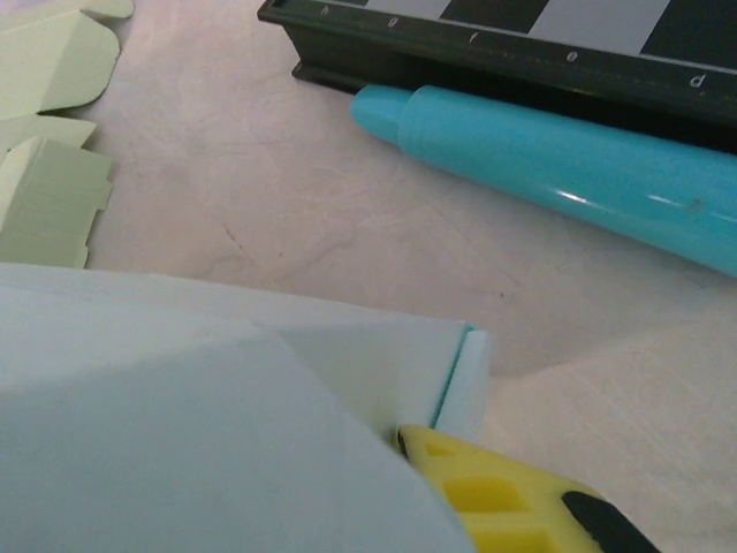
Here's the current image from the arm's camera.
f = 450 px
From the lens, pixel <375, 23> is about 20.0cm away.
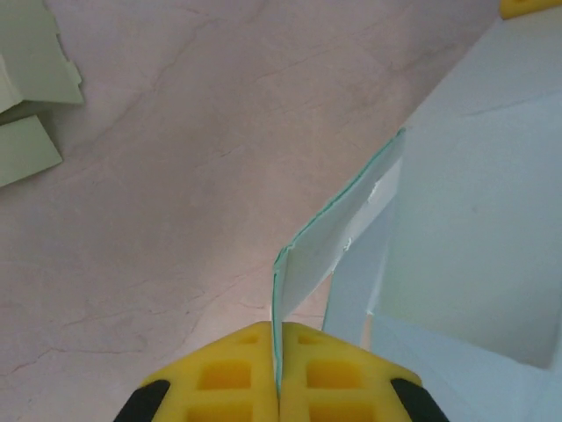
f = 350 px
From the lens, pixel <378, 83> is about 25.0cm away.
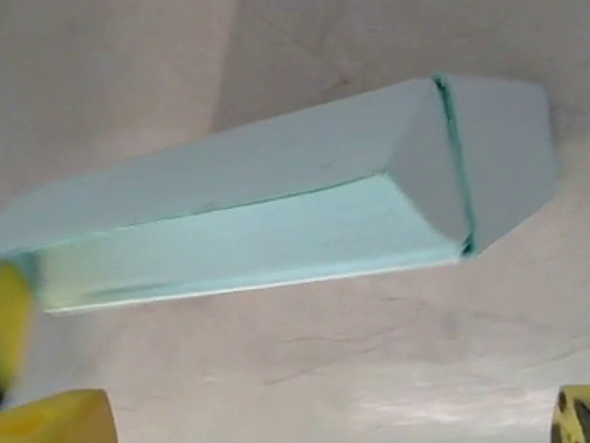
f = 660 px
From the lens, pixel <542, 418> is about 25.6cm away.
